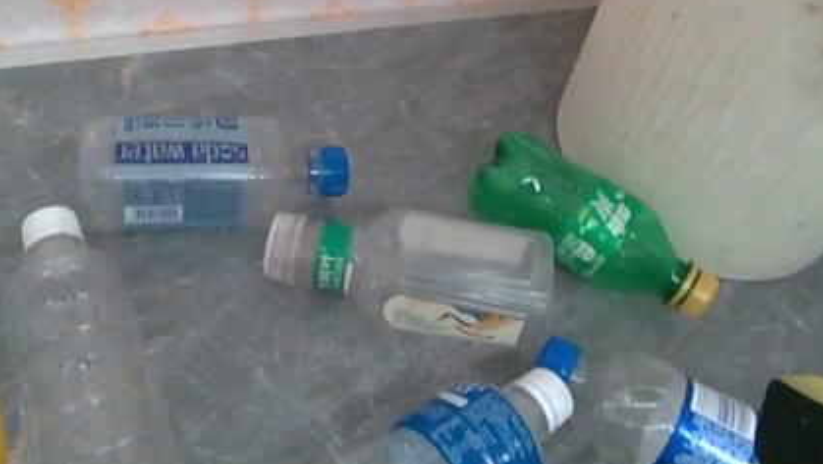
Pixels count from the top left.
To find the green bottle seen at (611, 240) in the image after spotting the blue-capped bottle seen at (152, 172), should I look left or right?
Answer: Right
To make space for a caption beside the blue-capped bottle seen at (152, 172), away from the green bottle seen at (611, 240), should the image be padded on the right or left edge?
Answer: Left
